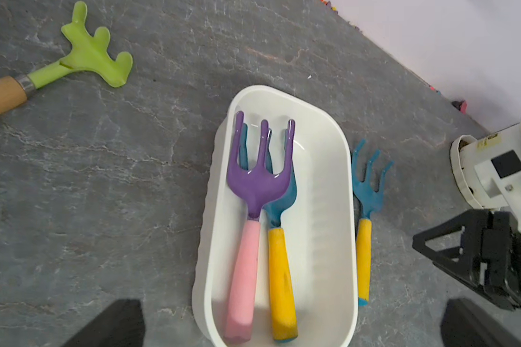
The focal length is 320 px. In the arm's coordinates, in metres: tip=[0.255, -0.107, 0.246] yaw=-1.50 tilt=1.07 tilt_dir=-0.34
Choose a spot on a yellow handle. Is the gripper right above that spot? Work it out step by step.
Yellow handle: at (284, 321)
Where the gripper would land: (120, 311)
Gap right in the image ≈ 0.145 m
Gap up in the image ≈ -0.009 m
Image right, in the arm's axes = (cos(yaw), sin(yaw)) = (cos(-1.50), sin(-1.50)) = (0.071, -0.997)
Image up, in the arm's axes = (-sin(yaw), cos(yaw)) = (0.997, 0.071)
Move = gap right * image right + gap up * image up = 0.145 * (0.071, -0.997) + (-0.009) * (0.997, 0.071) = (0.001, -0.145) m
New position = tip + move = (0.255, -0.107) + (0.001, -0.145) = (0.256, -0.252) m
Distance to move = sqrt(0.001^2 + (-0.145)^2) = 0.145 m
Lined up (within 0.02 m)? 0.145 >= 0.02, so no
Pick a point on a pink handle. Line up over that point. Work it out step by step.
Pink handle: at (240, 311)
Where the gripper would land: (120, 311)
Gap right in the image ≈ 0.095 m
Gap up in the image ≈ -0.001 m
Image right, in the arm's axes = (cos(yaw), sin(yaw)) = (cos(-1.50), sin(-1.50)) = (0.071, -0.997)
Image up, in the arm's axes = (-sin(yaw), cos(yaw)) = (0.997, 0.071)
Move = gap right * image right + gap up * image up = 0.095 * (0.071, -0.997) + (-0.001) * (0.997, 0.071) = (0.006, -0.095) m
New position = tip + move = (0.255, -0.107) + (0.006, -0.095) = (0.261, -0.202) m
Distance to move = sqrt(0.006^2 + (-0.095)^2) = 0.095 m
Already lined up (within 0.02 m)? 0.095 >= 0.02, so no
